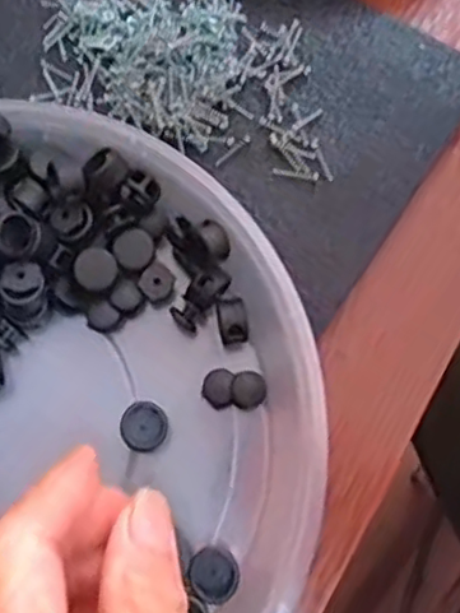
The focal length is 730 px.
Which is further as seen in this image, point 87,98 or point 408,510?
point 408,510

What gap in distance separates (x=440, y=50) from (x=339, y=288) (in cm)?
12.2

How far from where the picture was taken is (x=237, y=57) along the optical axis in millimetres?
318

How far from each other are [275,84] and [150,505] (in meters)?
0.192

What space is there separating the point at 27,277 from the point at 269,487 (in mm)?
115

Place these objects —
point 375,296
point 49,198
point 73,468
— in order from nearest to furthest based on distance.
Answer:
point 73,468 → point 49,198 → point 375,296

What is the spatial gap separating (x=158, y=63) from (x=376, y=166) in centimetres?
10.5

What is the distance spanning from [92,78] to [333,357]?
15.9 centimetres

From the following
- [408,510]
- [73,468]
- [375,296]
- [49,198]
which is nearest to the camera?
[73,468]

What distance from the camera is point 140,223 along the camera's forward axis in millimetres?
288

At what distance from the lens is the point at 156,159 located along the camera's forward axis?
0.903 ft

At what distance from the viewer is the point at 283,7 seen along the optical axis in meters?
0.333

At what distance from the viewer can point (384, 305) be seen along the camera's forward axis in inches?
12.23

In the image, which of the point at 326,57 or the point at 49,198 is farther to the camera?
the point at 326,57

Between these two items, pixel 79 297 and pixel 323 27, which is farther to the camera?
pixel 323 27

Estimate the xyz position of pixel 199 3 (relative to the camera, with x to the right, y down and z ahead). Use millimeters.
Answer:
(-14, -141, 326)

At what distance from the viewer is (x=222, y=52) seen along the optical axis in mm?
316

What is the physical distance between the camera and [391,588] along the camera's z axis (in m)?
0.650

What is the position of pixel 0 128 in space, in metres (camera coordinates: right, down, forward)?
(-0.088, -0.068, 0.269)

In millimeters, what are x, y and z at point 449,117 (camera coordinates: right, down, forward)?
(96, -83, 320)

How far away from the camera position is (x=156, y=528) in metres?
0.213

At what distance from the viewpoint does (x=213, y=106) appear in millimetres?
312

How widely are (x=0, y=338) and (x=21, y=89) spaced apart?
4.64 inches
